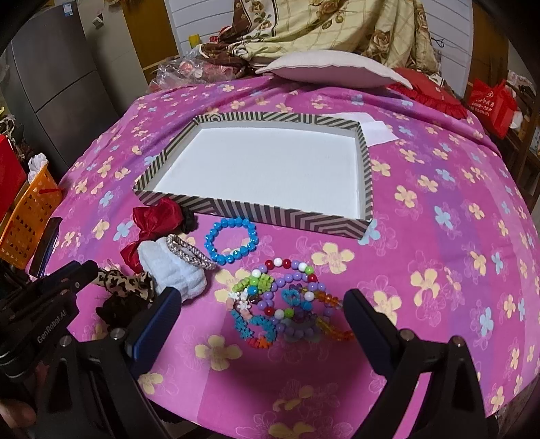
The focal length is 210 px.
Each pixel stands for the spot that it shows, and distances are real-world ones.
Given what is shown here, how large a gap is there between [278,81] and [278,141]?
36.1 centimetres

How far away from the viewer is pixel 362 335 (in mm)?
82

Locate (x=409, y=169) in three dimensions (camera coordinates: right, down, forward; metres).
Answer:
(0.239, -0.088, 0.294)

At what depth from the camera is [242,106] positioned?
0.449 meters

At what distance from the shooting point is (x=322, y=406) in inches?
5.00

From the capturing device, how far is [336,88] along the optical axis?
0.461 m

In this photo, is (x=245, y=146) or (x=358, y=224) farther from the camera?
(x=245, y=146)

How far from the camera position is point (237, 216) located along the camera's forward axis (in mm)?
252

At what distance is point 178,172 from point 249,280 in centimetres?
24.2

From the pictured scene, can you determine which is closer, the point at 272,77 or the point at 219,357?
the point at 219,357

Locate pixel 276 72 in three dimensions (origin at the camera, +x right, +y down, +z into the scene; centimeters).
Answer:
(2.2, -39.6, 46.2)

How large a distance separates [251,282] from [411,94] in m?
0.760

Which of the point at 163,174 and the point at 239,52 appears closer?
the point at 163,174

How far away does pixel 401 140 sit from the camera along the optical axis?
34.8 cm

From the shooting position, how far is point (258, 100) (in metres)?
0.472

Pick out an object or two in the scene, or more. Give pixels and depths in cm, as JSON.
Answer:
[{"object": "box", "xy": [256, 211], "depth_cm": 23.1}]

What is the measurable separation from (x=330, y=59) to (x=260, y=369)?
648 mm

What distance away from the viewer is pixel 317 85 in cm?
52.1
